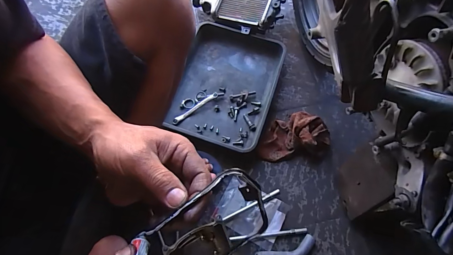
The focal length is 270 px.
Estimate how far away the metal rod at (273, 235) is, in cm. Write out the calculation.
Opposite edges: (228, 239), (307, 230)
Actual size ≈ 18.0 cm
Apparent size = √((307 - 228)² + (239 - 230)²) = 80 px
Depth = focal length × actual size / apparent size = 270 × 18.0 / 80 = 60.8 cm
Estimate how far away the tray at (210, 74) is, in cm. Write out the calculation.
Opposite edges: (242, 33), (206, 141)
Actual size ≈ 31.6 cm
Apparent size = √((242 - 206)² + (141 - 33)²) = 114 px
Depth = focal length × actual size / apparent size = 270 × 31.6 / 114 = 74.8 cm
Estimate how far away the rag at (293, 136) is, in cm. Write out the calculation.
Opposite edges: (257, 147), (330, 136)
Actual size ≈ 18.7 cm
Apparent size = √((330 - 257)² + (147 - 136)²) = 74 px
Depth = focal length × actual size / apparent size = 270 × 18.7 / 74 = 68.2 cm
